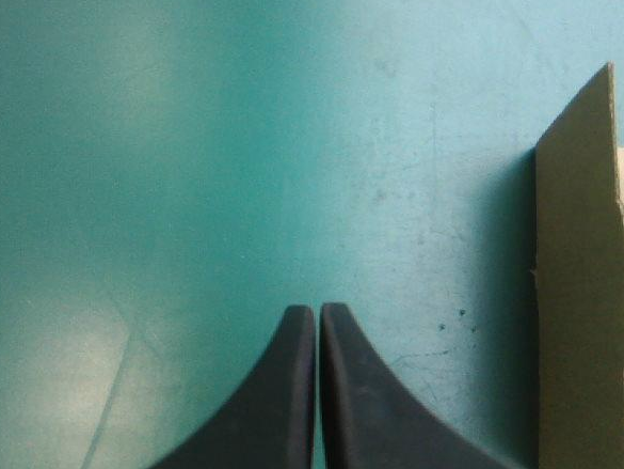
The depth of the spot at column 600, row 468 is two hundred ten millimetres.
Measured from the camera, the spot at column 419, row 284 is two hundred eighty-five millimetres away.
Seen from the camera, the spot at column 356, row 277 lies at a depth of two hundred eighty-seven millimetres.
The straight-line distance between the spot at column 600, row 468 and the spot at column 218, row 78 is two hundred sixty-six millimetres.
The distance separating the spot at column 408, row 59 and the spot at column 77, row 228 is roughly two hundred thirteen millimetres.
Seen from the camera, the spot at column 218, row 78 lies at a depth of three hundred nine millimetres.
